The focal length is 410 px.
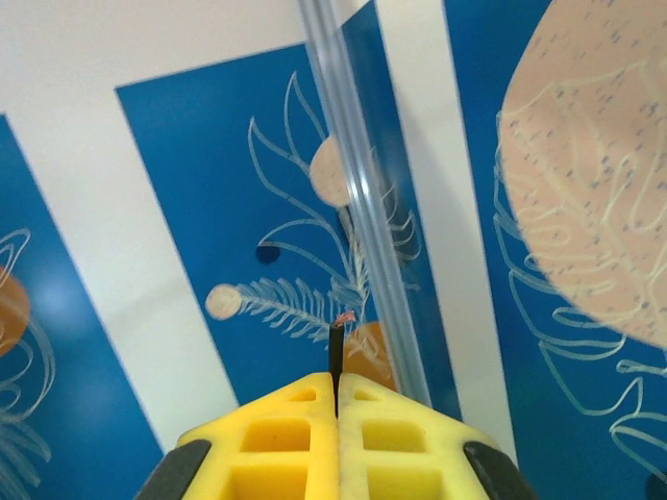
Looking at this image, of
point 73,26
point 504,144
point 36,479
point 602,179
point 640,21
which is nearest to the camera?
point 640,21

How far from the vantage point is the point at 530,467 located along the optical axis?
0.443m

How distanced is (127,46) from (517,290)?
1.713 feet

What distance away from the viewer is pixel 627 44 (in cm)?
21.5

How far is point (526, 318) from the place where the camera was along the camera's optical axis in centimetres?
36.8

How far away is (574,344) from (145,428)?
56.6 cm

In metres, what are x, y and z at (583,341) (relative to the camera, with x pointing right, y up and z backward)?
(0.193, -0.070, -0.311)

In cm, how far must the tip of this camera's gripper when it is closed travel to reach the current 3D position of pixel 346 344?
57.6

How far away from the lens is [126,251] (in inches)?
21.21

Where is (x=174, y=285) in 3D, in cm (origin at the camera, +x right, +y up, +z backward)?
(-21.6, -5.0, -56.4)

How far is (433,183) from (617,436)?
27.6cm

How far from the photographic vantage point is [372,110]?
52.1cm

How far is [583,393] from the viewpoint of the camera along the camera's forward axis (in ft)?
1.081

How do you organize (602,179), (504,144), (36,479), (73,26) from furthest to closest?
(36,479), (73,26), (504,144), (602,179)

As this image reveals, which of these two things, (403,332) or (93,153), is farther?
(403,332)

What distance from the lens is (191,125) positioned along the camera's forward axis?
1.749 feet

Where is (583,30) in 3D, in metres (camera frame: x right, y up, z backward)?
(0.146, 0.127, -0.235)

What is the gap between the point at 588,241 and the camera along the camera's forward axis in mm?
278

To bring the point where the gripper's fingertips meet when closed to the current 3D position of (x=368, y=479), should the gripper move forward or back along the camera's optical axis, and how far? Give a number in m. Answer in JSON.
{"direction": "back", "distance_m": 0.039}

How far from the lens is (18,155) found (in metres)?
0.486

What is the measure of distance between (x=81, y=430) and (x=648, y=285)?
0.668 metres

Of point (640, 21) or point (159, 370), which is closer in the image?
point (640, 21)

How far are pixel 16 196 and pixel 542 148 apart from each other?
57.1 cm

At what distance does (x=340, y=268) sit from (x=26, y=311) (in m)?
0.422

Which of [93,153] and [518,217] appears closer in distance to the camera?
[518,217]

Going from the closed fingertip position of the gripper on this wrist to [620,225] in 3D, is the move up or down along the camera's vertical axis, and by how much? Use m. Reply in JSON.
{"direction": "up", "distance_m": 0.049}

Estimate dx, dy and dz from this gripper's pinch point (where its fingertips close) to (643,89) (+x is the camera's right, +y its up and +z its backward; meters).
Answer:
(0.164, 0.119, -0.121)
